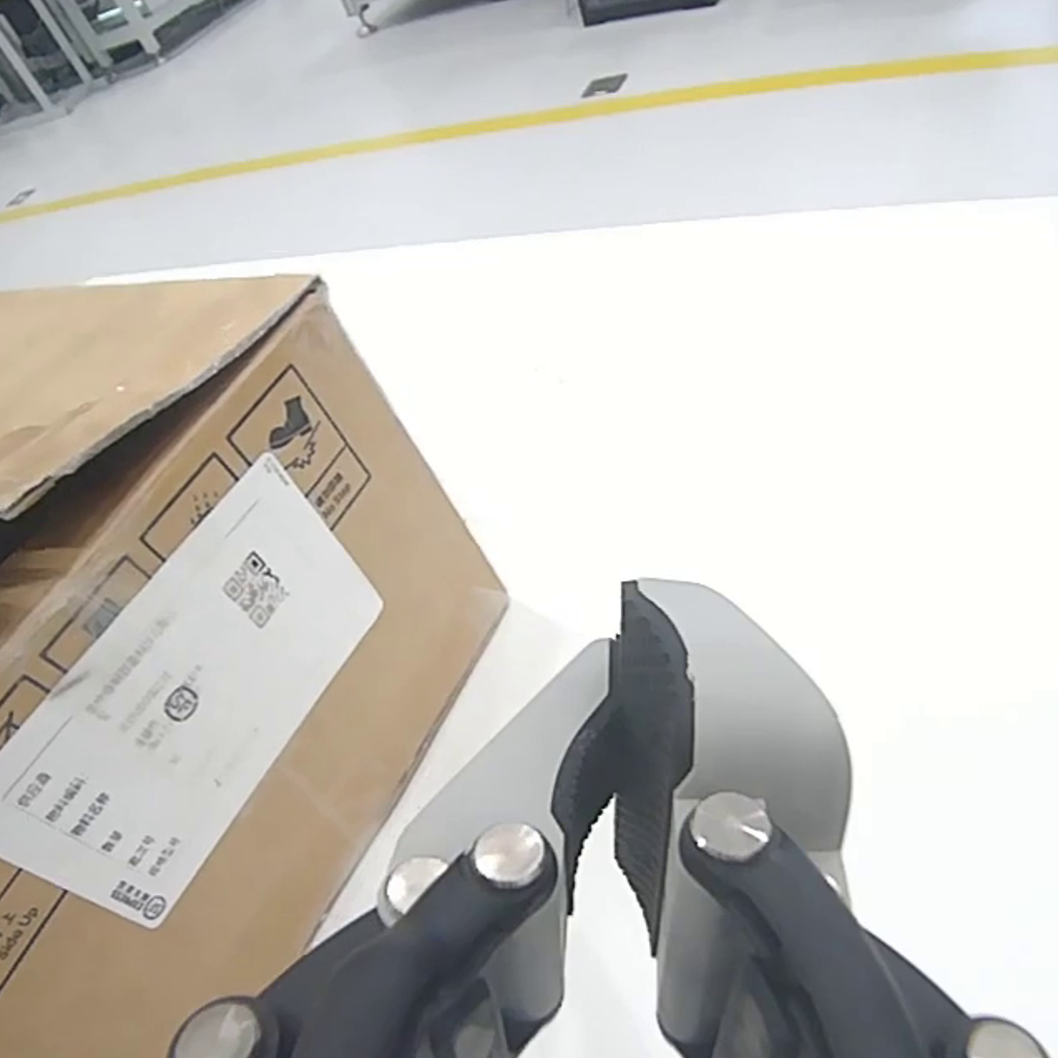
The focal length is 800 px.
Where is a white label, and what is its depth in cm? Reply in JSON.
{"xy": [171, 733], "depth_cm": 22.5}
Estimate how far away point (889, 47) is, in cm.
192.1
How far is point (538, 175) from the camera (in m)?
1.99
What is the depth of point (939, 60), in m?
1.82
